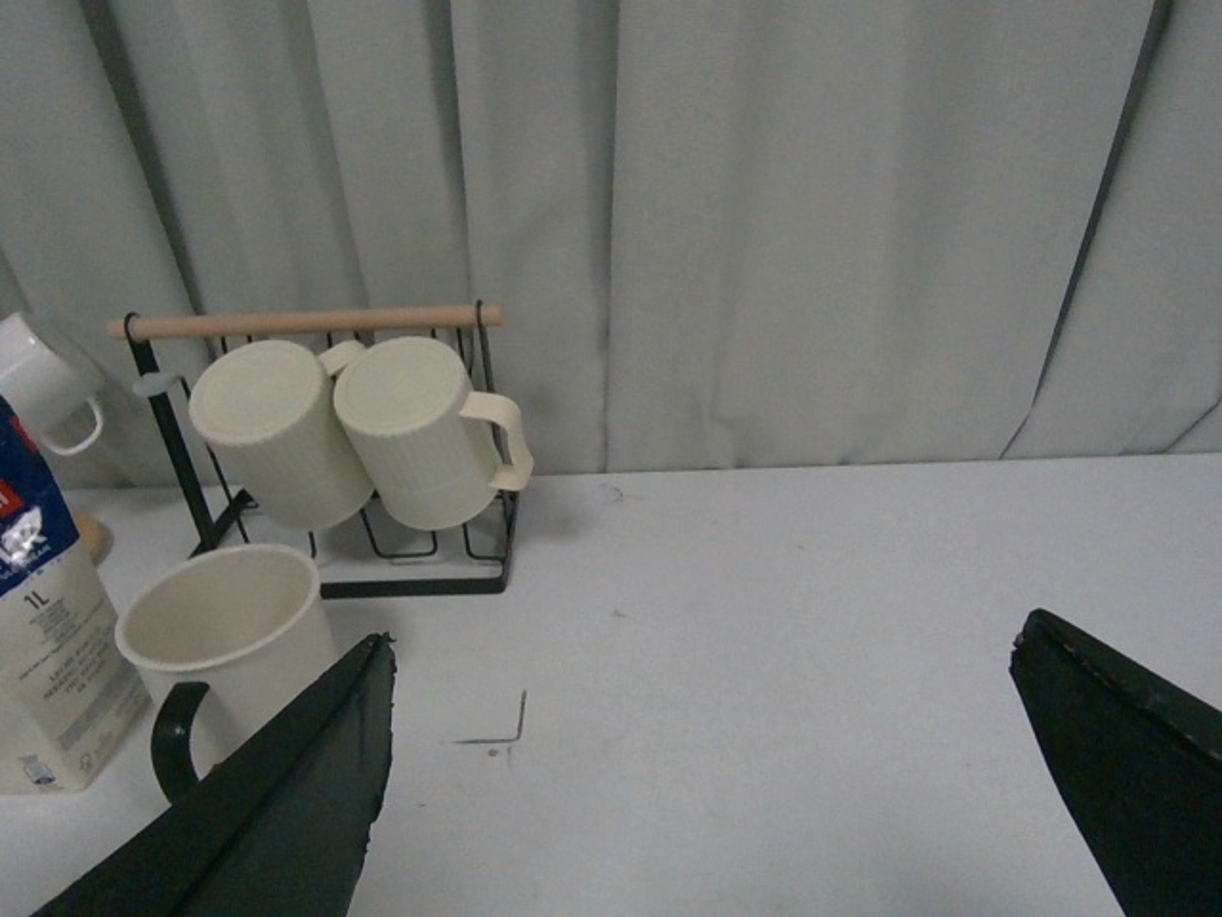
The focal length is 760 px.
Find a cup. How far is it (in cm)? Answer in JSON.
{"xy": [413, 419], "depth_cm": 40.9}
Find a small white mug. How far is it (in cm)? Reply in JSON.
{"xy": [235, 619], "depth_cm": 41.9}
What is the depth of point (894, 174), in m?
0.49
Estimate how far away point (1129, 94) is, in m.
0.47
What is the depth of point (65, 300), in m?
0.52
